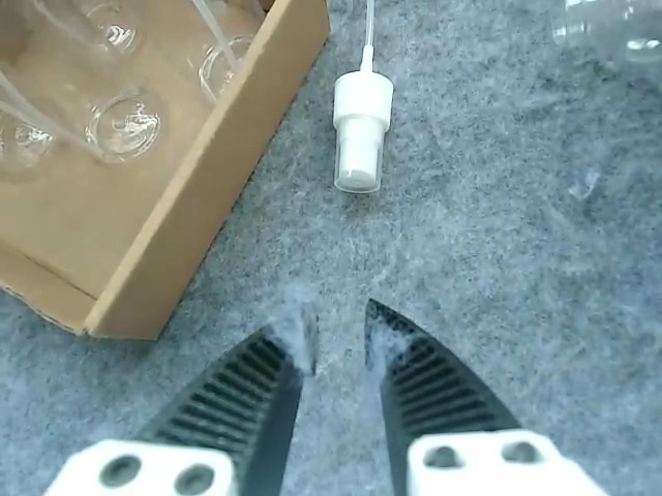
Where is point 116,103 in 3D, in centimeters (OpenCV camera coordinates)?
(-10.1, -6.7, 22.1)

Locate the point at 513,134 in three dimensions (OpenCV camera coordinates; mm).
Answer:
(71, -43, 182)

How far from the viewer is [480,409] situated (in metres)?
0.09

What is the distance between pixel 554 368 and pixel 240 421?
115 mm

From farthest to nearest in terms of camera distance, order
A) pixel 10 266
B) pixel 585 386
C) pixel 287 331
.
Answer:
pixel 10 266 → pixel 585 386 → pixel 287 331

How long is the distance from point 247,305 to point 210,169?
5.4cm

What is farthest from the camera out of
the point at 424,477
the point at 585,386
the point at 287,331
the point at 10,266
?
the point at 10,266

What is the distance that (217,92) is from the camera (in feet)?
0.70

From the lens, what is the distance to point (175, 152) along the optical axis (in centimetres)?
20.8

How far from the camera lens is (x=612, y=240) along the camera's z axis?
0.17 meters

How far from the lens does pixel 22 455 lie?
0.18m

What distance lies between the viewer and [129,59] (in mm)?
227

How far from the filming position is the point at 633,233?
0.17 meters

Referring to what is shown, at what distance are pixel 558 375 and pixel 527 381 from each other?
10mm

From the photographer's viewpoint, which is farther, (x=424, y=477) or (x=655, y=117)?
(x=655, y=117)

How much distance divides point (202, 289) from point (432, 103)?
12.1cm

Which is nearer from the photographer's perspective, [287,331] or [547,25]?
[287,331]

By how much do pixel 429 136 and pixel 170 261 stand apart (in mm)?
111

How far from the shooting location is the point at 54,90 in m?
0.23

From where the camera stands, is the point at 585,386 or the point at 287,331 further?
the point at 585,386

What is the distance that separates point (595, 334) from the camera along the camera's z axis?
158mm

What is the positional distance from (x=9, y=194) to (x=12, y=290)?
8.5 centimetres

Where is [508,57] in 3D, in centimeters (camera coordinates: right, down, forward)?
(7.2, -7.7, 19.1)
